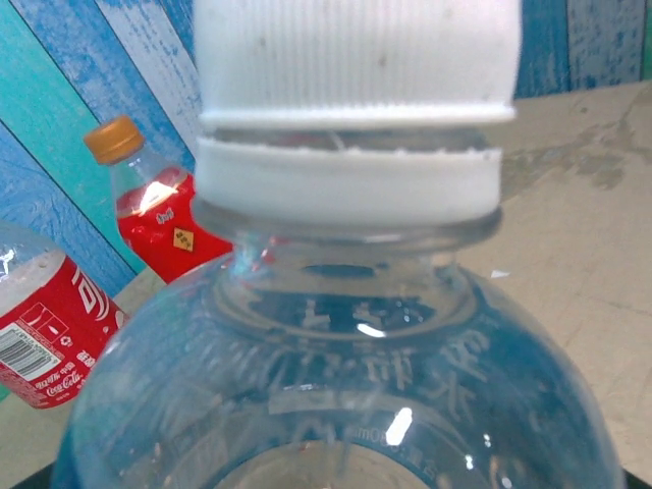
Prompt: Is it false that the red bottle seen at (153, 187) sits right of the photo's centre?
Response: yes

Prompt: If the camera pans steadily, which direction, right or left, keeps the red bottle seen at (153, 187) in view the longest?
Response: left

